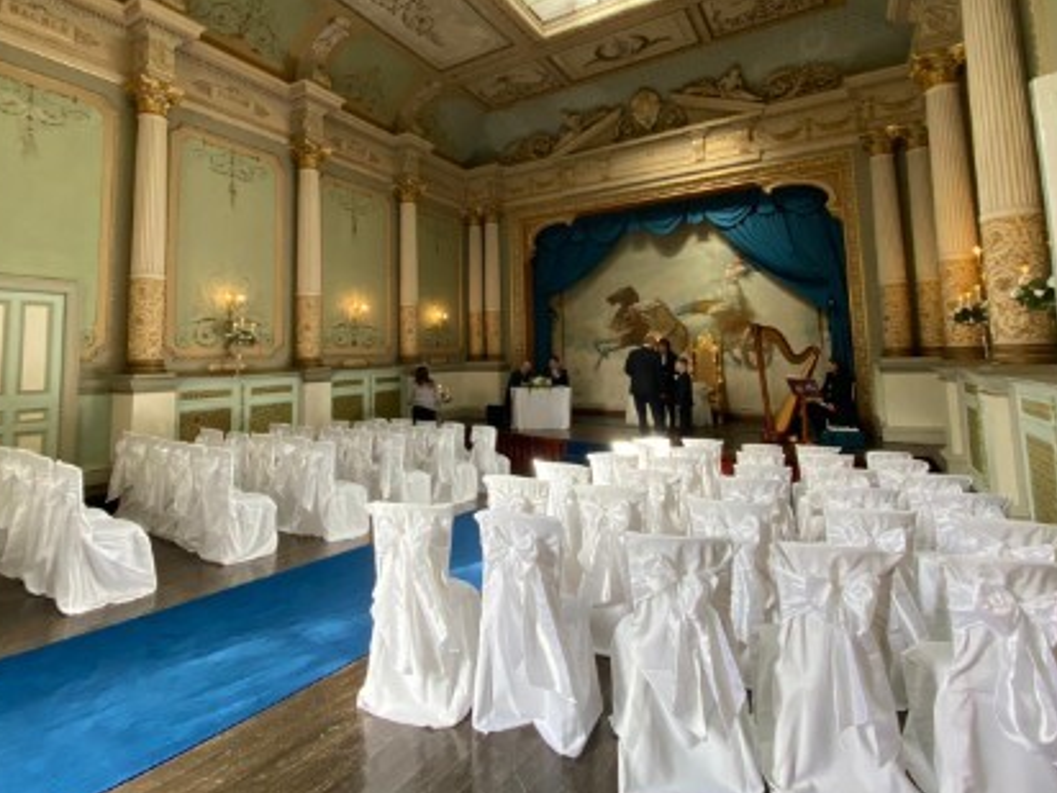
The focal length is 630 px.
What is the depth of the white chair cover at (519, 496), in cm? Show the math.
Edge pixels: (485, 489), (548, 495)
True size ≈ 31.9 cm
Size in the image = √((548 − 485)² + (495 − 489)²) = 63 px
Depth = focal length × true size / size in the image = 630 × 31.9 / 63 = 319.0 cm
